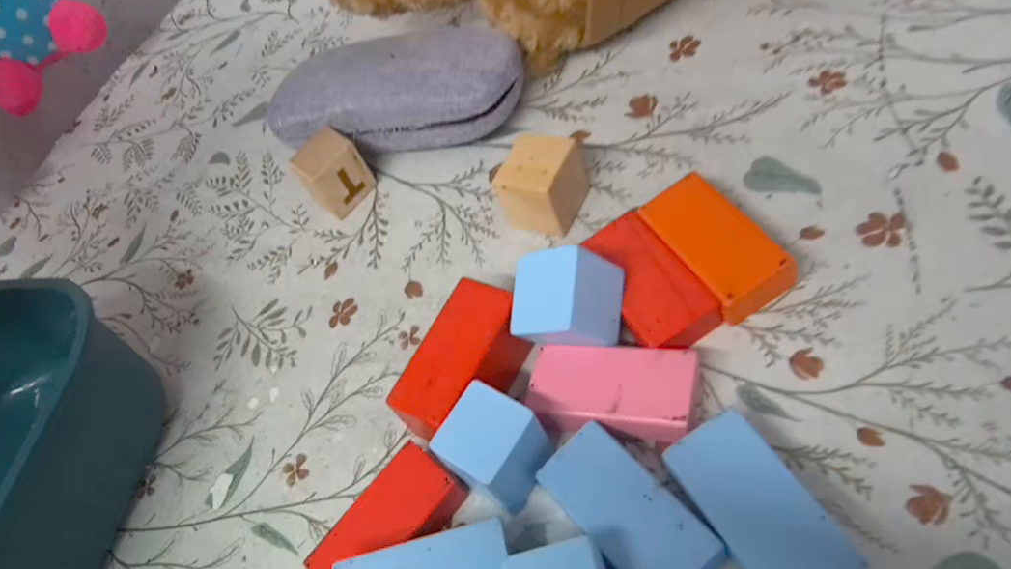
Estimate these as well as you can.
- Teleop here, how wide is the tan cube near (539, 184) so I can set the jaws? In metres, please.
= 0.04
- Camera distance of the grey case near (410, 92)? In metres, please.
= 0.33
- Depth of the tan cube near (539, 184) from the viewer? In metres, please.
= 0.28
